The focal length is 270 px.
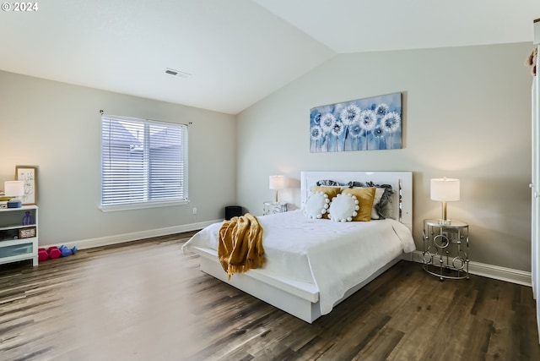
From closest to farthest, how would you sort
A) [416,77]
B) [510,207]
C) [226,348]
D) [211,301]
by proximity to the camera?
1. [226,348]
2. [211,301]
3. [510,207]
4. [416,77]

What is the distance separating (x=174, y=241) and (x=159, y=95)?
255 centimetres

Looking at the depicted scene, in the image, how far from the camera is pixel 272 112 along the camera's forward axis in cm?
526

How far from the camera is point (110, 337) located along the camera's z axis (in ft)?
6.30

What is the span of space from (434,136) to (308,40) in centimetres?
209

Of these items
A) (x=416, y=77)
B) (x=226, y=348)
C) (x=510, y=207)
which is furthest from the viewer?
(x=416, y=77)

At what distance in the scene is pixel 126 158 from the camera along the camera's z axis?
15.0 feet

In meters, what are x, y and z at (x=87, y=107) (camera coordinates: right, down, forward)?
(-2.82, -1.12, 4.12)

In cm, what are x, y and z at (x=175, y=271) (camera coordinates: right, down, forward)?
(-113, 109, 320)

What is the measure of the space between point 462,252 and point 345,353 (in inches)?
92.8

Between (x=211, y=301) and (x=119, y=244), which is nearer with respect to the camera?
(x=211, y=301)

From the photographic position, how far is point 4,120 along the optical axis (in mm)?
3486

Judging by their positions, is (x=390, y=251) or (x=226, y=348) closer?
(x=226, y=348)

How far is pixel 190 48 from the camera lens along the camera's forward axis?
3.47m

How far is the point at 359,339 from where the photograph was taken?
1.90 m

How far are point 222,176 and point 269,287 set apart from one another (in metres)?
3.77

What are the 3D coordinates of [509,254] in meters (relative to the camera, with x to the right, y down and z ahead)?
(2.63, 0.82, 2.94)

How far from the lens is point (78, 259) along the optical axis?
3.62 meters

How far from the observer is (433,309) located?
2326mm

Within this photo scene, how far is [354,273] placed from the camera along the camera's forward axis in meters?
2.35

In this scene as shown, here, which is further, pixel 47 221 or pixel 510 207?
pixel 47 221

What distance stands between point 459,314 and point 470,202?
1.48 m

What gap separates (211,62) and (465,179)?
3666 millimetres
